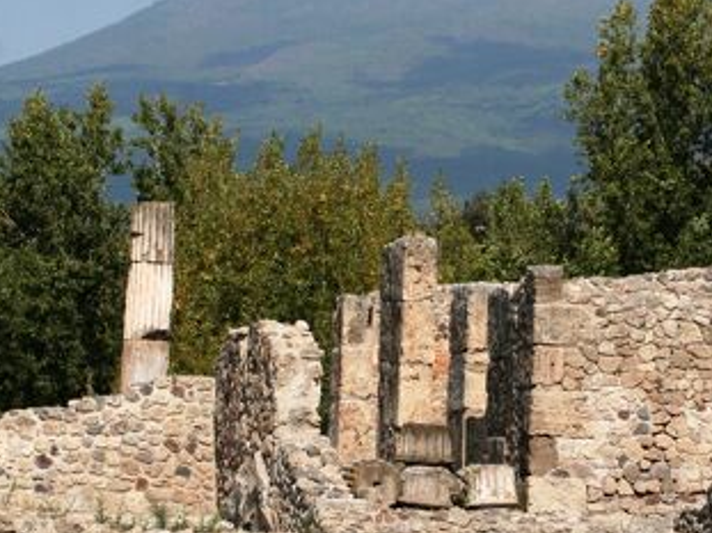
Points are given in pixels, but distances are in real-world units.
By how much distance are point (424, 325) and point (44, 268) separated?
34786 millimetres

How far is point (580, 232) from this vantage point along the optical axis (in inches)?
2696

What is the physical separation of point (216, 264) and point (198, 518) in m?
35.8

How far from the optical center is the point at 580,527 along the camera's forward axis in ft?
96.5

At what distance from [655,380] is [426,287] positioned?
8.84 metres

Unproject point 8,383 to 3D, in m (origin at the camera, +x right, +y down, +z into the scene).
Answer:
(-7.98, 2.68, 72.62)

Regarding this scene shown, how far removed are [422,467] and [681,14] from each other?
127 ft

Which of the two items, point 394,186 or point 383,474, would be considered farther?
point 394,186

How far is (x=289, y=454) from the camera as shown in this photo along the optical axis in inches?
1170

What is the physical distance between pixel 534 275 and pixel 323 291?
109 feet

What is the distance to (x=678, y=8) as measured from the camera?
6893 cm

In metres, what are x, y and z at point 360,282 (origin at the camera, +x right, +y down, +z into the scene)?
(0.10, 0.33, 65.35)

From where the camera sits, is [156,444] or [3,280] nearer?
[156,444]

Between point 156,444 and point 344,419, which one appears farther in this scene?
point 344,419

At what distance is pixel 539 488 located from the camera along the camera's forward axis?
3184 centimetres

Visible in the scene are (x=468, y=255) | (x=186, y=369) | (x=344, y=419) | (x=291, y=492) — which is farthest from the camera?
(x=468, y=255)

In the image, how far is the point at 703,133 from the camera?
223 ft

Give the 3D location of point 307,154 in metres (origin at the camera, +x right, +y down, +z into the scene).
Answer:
(-1.19, -2.78, 77.79)

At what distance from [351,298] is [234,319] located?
21.8 meters

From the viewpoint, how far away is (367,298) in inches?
1728

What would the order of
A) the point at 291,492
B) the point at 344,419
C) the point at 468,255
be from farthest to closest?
1. the point at 468,255
2. the point at 344,419
3. the point at 291,492

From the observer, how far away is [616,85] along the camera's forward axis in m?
69.0

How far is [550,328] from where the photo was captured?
32215 mm
